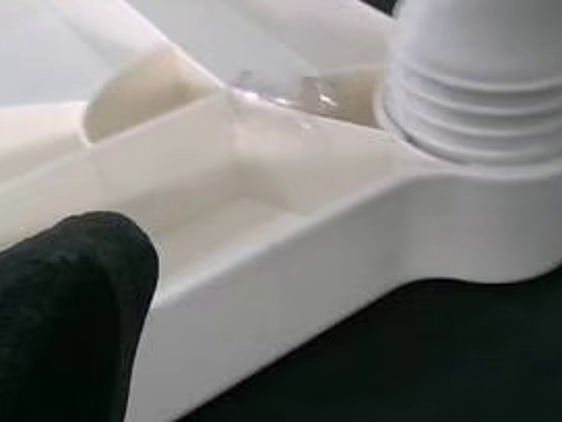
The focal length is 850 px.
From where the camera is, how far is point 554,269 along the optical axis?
19.4 cm

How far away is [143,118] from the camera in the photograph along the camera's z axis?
0.679 ft

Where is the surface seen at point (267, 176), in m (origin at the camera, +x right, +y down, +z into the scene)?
(-0.003, -0.008, 0.203)

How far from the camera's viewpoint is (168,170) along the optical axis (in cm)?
19.5

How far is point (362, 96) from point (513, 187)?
52 millimetres

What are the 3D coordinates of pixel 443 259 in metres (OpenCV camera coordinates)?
(0.037, 0.011, 0.189)

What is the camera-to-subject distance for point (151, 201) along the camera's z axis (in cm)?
19.5

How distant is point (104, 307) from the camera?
3.28 inches

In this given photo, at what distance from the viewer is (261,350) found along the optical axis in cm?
17.4

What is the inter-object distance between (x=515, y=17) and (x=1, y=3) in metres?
0.21

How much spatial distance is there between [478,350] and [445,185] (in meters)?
0.04

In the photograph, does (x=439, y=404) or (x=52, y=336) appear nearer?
(x=52, y=336)

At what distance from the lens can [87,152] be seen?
0.19 meters

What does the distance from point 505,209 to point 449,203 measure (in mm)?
12

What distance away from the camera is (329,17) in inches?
9.39

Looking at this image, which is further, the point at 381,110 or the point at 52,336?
the point at 381,110

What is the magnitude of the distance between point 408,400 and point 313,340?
0.083 feet

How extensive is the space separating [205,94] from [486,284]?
81 millimetres

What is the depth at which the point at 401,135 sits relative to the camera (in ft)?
0.61

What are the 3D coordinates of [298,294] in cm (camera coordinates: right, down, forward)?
(0.4, 1.7, 17.2)
